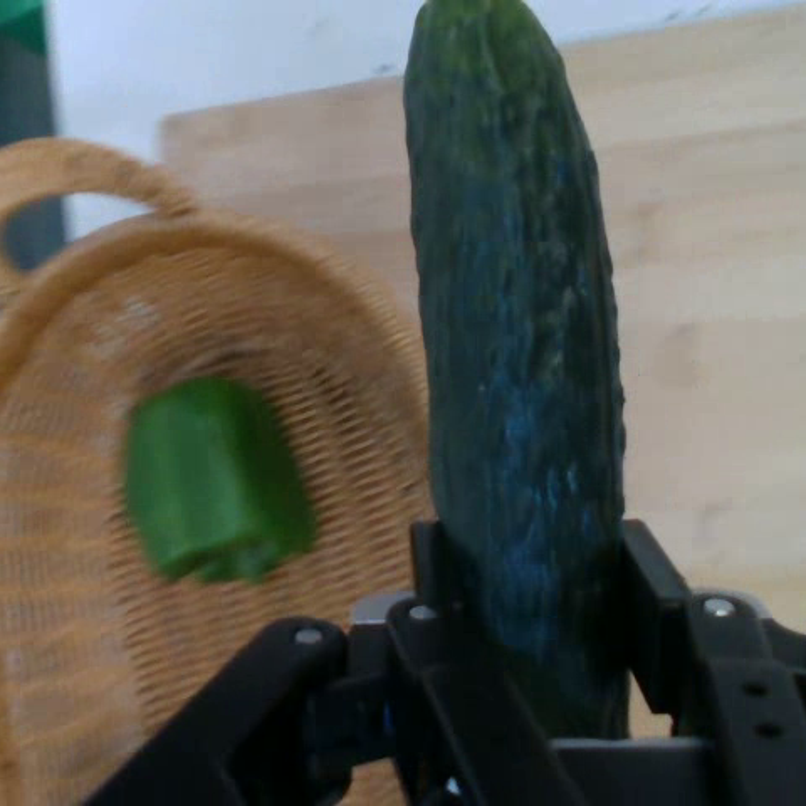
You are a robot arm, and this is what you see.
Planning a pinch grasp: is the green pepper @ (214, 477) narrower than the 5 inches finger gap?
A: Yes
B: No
A
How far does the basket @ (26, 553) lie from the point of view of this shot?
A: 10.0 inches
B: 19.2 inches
B
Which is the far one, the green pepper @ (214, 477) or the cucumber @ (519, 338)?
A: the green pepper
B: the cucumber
A
